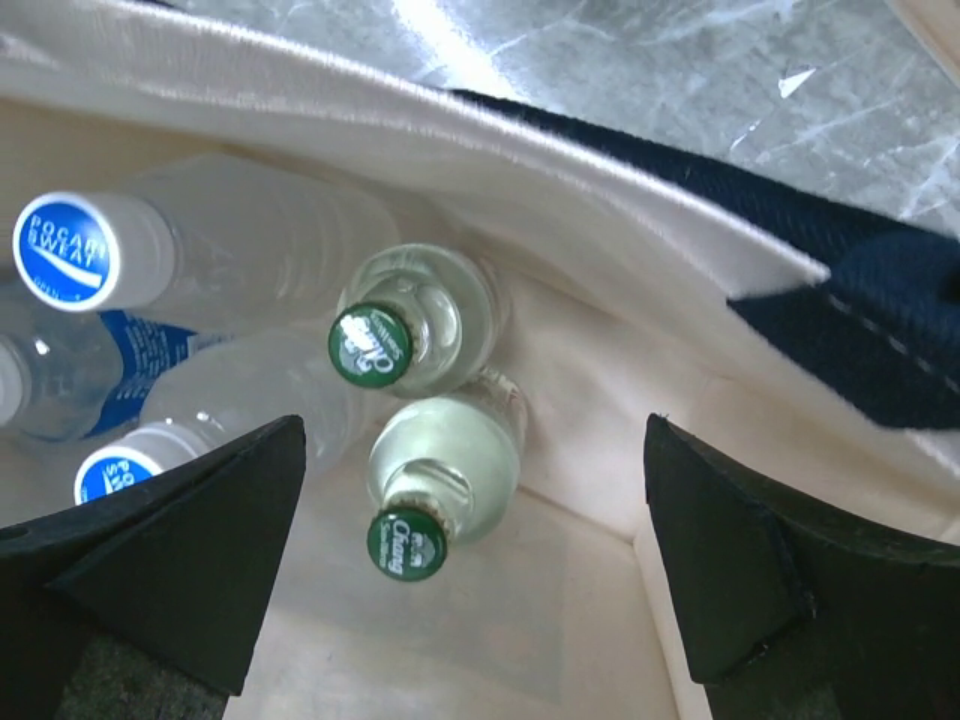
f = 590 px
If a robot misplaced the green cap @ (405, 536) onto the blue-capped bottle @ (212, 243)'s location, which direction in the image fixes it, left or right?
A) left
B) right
B
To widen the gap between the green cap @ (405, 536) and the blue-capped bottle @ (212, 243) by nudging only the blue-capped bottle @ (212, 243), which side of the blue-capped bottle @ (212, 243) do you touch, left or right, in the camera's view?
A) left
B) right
B
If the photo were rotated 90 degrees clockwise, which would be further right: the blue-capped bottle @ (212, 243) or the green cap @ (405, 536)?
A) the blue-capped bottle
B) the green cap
A
